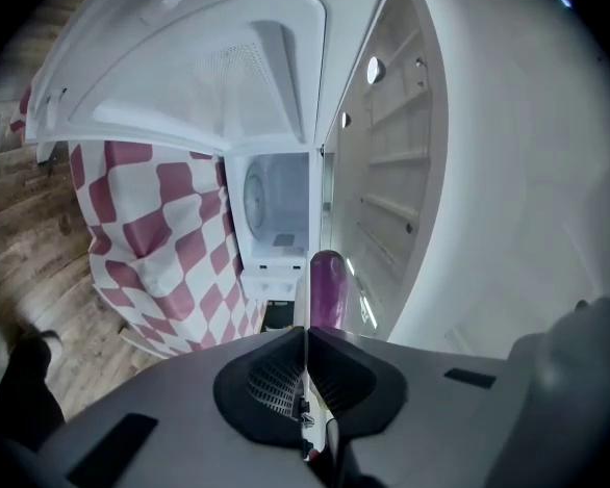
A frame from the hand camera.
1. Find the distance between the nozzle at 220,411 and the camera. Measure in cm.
not visible
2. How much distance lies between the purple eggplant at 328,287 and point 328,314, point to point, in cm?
about 2.7 cm
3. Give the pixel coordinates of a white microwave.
277,203
